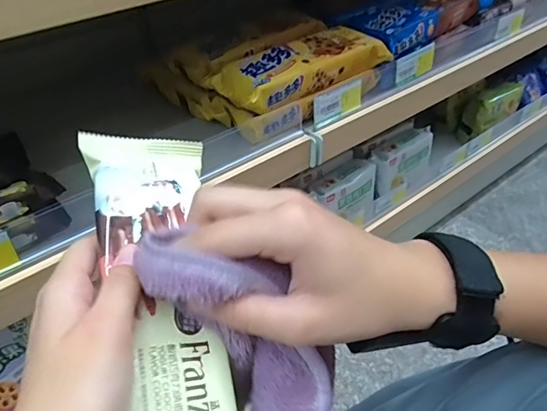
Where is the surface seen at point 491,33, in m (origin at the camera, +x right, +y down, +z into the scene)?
(0.341, -0.270, 0.754)

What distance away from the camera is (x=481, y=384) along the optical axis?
310 millimetres

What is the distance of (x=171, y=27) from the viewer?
761 millimetres

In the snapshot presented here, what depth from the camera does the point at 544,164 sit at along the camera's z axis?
4.008ft

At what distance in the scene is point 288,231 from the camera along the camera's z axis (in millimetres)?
207

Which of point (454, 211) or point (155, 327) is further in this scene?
point (454, 211)

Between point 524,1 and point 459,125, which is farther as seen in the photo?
point 459,125

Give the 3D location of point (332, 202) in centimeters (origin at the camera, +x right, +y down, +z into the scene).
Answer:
(8.8, -0.4, 69.6)

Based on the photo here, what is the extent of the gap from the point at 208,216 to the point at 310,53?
14.06 inches

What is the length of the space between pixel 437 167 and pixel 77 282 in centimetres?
74.5

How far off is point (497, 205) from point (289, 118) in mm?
753

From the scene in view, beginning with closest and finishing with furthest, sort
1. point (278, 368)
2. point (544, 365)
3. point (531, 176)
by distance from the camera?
point (278, 368)
point (544, 365)
point (531, 176)

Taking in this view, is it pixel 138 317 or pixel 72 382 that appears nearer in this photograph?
pixel 72 382

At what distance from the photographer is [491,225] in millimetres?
1046

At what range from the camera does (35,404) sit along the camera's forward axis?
178 millimetres

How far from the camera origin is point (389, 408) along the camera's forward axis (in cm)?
40.3

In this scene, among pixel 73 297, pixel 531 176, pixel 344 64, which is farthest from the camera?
pixel 531 176

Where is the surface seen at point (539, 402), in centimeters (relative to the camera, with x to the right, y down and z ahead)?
(15.1, 11.2, 26.6)

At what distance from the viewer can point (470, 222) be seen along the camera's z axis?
1.055 m

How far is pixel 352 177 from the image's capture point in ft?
2.352

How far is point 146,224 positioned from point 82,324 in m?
0.074

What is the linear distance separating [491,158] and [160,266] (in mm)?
999

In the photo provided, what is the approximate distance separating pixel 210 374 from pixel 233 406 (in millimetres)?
20
